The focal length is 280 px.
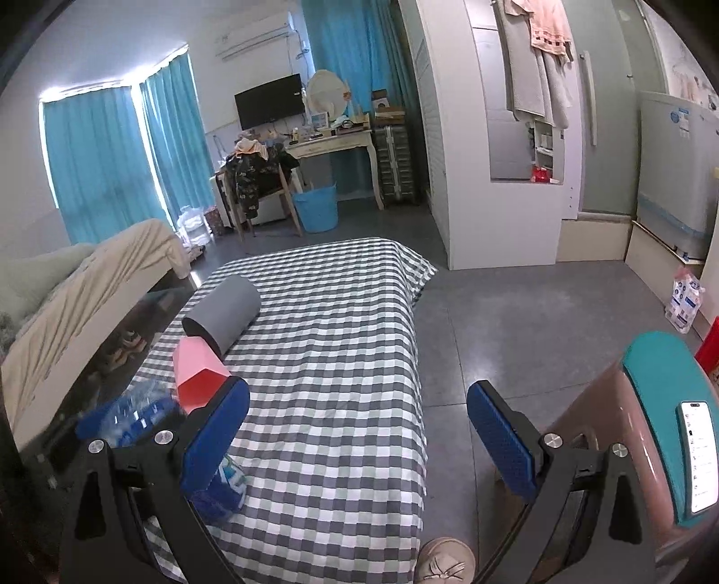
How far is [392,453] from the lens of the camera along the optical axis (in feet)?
0.64

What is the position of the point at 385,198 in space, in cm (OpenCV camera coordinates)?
(22.6, -90.8, 230.7)

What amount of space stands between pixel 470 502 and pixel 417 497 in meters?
0.54

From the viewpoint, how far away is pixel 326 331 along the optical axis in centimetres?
33.3

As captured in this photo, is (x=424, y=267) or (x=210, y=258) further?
(x=210, y=258)

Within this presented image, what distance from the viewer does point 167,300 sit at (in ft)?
5.29

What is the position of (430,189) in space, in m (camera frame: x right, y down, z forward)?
(0.526, -0.829, 1.885)

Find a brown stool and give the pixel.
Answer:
(645, 426)

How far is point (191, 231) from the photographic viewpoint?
8.038ft

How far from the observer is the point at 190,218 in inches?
95.17

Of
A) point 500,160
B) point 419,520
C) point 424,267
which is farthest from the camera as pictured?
point 500,160

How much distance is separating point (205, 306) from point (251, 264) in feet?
0.82

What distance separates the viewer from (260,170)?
1611 mm

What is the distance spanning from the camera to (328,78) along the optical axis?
1.94 m

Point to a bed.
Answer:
[81, 288]

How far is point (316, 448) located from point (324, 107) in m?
2.74

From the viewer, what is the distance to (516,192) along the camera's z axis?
3.436 feet

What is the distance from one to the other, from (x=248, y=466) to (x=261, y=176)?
1851 mm

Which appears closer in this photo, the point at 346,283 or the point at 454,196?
the point at 346,283
